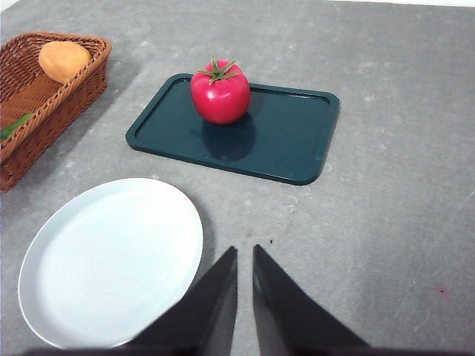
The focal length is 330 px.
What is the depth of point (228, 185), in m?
0.395
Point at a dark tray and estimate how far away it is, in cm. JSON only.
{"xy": [279, 141], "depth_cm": 42.5}
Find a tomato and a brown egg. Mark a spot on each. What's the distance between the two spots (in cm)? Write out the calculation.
Tomato: pixel (220, 87), depth ~ 41.2 cm
Brown egg: pixel (61, 58), depth ~ 48.6 cm
Difference in the image plane ~ 24.1 cm
Depth difference = 48.6 - 41.2 = 7.4 cm
Distance = sqrt(difference in the image plane**2 + depth difference**2) = sqrt(24.1**2 + 7.4**2) = 25.2 cm
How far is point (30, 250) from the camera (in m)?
0.345
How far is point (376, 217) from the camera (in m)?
0.349
